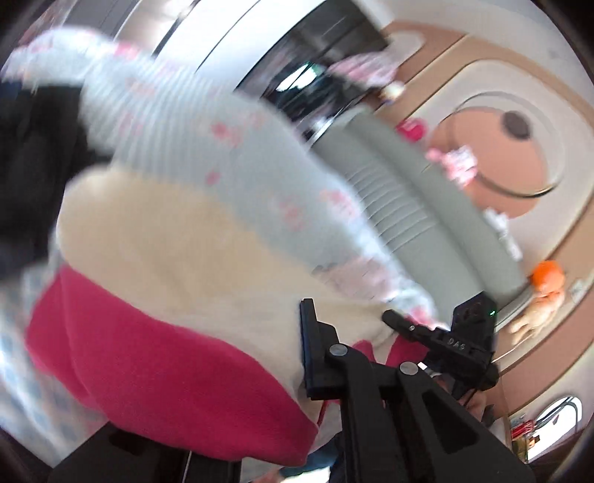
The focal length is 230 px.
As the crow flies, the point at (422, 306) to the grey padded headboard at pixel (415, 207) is 19.6 in.
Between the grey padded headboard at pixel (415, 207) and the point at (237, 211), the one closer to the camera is the point at (237, 211).
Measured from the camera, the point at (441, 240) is 32.3 in away.
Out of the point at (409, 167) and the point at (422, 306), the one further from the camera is the point at (409, 167).
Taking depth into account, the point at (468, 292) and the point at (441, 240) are 9.8 in apart.
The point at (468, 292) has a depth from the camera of 27.0 in.
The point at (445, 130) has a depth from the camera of 42.1 in.
